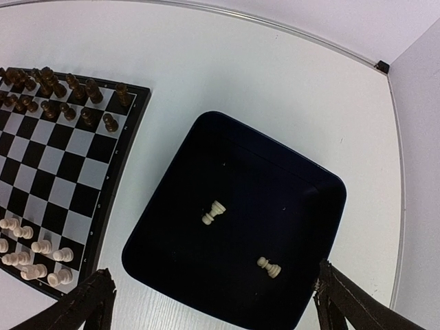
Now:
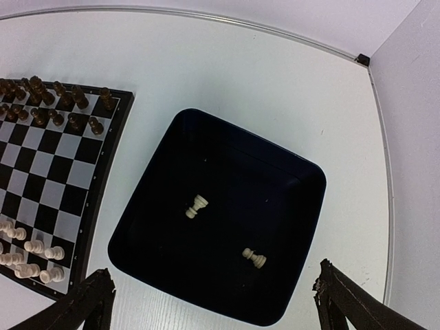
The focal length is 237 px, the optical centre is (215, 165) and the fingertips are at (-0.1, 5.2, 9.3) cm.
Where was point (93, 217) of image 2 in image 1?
[104, 219]
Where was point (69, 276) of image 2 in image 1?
[77, 278]
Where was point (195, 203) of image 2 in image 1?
[212, 209]
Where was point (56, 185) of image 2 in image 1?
[66, 183]
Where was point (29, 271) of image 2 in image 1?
[36, 272]
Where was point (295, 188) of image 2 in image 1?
[312, 198]
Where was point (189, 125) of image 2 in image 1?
[210, 128]
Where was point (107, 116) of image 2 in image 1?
[122, 113]
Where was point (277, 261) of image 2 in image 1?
[292, 272]
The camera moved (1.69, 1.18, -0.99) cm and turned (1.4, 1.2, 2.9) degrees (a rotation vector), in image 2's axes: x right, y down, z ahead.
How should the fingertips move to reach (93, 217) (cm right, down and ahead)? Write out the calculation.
Same point in image 1: (104, 219)
Lens distortion: large, but it has little effect on this depth
Without the rotation = (104, 219) rotated by (-1.4, -1.2, -2.9) degrees = (100, 231)
Shift in y = 231 - 217 = 14 px
Pixels from centre = 231 - 165 = 66 px
Depth = (focal length × move down - pixels from centre × move ahead) / shift = (237 × 1.18 - 66 × (-0.99)) / 14 = (279.66 - (-65.34)) / 14 = 345 / 14 = 24.6 cm
Right of the camera ≈ -14.2 cm
Down from the camera ≈ 6.1 cm
Offset = (right, down, depth) - fingertips = (-14.2, 6.1, 24.6) - (-0.1, 5.2, 9.3) = (-14.1, 0.9, 15.3) cm
Would the fingertips close on that exact spot? no
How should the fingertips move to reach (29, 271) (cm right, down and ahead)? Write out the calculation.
Same point in image 1: (36, 272)
Lens distortion: too large to triangulate
Depth ≈ 18.7 cm
Right of the camera ≈ -20.6 cm
Down from the camera ≈ 11.8 cm
Offset = (right, down, depth) - fingertips = (-20.6, 11.8, 18.7) - (-0.1, 5.2, 9.3) = (-20.5, 6.6, 9.4) cm
Would the fingertips close on that exact spot? no
